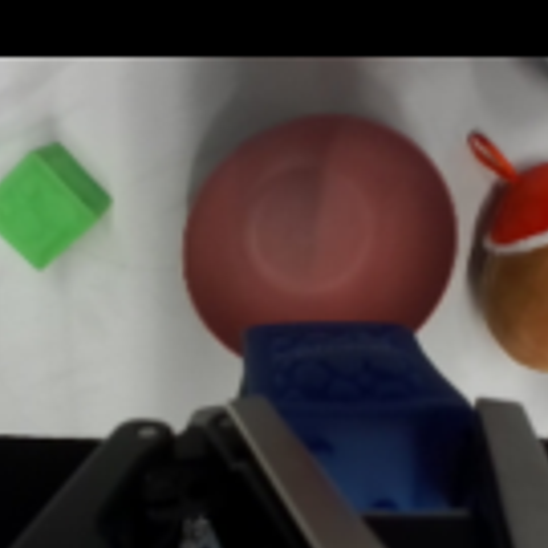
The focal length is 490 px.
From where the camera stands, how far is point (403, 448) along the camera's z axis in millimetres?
117

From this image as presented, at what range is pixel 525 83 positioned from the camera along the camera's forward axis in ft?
1.178

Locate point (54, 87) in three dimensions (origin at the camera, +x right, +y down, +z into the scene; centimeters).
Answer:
(-14.7, -12.5, 32.9)

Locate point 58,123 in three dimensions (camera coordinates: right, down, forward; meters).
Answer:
(-0.148, -0.103, 0.336)

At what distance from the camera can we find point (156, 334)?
39.2 centimetres

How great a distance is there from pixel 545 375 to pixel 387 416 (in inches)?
15.14

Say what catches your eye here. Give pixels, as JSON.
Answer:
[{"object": "blue cube", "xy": [351, 412]}]

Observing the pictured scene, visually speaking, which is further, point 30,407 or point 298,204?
point 30,407

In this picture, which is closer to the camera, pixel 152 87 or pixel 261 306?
pixel 152 87

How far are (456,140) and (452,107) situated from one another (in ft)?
0.072

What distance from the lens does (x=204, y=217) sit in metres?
0.330

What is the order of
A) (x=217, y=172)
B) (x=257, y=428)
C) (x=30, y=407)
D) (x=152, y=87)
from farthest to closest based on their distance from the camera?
(x=30, y=407) → (x=152, y=87) → (x=217, y=172) → (x=257, y=428)

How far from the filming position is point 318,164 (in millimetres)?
352

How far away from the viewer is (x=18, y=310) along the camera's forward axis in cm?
37.5

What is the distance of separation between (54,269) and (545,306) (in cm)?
34.7

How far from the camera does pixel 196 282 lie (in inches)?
13.12

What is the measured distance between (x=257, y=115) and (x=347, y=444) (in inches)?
10.91

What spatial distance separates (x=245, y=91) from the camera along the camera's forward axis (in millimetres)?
342
